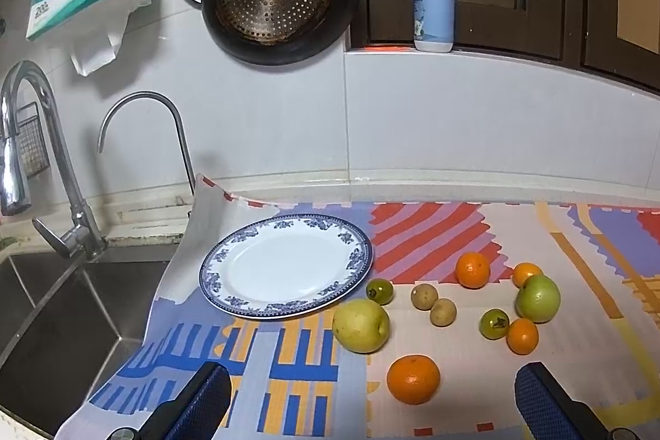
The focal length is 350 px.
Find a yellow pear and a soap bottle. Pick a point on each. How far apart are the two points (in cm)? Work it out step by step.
Yellow pear: at (360, 326), depth ≈ 29.1 cm
Soap bottle: at (435, 3), depth ≈ 37.9 cm
Difference in the image plane ≈ 43.4 cm
Depth difference = 37.9 − 29.1 = 8.8 cm
Straight-line distance = √(difference in the image plane² + depth difference²) = √(43.4² + 8.8²) = 44.3 cm
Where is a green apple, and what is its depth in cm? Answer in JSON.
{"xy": [538, 298], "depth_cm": 31.6}
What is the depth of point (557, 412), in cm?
7.5
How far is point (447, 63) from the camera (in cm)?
43.0
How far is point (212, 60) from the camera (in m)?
0.41
